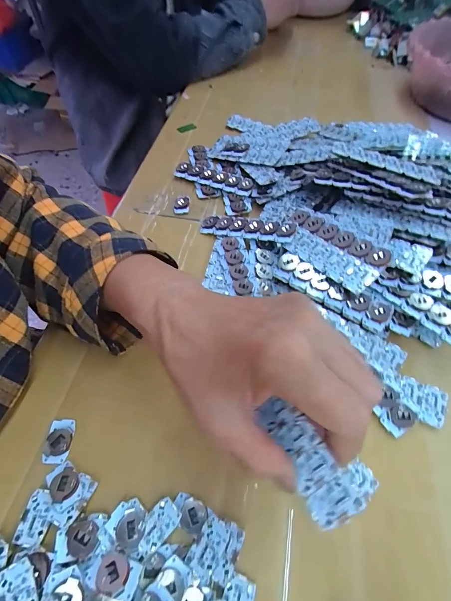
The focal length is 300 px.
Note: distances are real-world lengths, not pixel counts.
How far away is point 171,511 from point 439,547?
0.179 m

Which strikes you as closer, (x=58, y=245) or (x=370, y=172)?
(x=58, y=245)

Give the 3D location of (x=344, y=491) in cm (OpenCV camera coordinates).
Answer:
(6.5, 10.3, 16.3)

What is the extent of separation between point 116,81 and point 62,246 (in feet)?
1.866

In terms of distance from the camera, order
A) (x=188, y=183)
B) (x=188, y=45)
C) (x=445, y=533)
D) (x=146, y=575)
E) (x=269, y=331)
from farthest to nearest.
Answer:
(x=188, y=45), (x=188, y=183), (x=445, y=533), (x=146, y=575), (x=269, y=331)

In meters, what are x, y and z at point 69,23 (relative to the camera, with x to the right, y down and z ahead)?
(-0.302, -0.537, 0.582)

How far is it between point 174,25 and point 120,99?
21.8 cm

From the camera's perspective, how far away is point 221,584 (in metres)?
0.177

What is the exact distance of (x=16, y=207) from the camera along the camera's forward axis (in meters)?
0.246

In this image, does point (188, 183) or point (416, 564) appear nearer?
point (416, 564)

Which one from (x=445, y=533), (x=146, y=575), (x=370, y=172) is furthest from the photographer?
(x=370, y=172)

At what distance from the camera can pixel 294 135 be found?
411 millimetres

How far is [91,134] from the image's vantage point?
73.6 cm

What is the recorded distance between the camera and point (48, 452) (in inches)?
8.52

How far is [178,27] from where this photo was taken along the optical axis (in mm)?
474

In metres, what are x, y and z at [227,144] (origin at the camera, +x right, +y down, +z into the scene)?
(0.003, -0.215, 0.415)

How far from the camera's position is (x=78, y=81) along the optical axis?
66.6 cm

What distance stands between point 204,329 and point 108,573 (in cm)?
15.2

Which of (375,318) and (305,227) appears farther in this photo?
(305,227)

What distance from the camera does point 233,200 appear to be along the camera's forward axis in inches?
14.28

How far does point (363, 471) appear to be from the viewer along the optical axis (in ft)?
0.701

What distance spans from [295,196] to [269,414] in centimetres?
26.0

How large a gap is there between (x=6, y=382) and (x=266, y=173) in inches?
13.10
